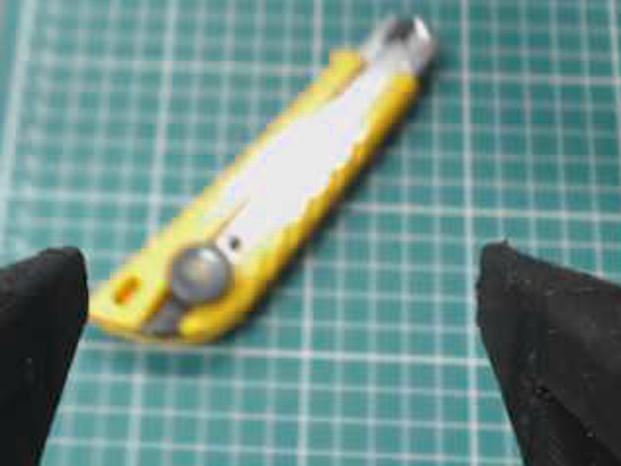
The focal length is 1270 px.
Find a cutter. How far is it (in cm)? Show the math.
Location: (277, 179)
Edge pixels: (136, 340), (436, 42)
Size in pixels = √((436 - 136)² + (340 - 42)²) = 423 px
Actual size ≈ 13.4 cm
Distance from the camera = focal length · actual size / size in pixels = 1270 · 13.4 / 423 = 40.2 cm
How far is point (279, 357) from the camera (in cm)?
37.1
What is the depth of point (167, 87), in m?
0.406
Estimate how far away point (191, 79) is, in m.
0.407
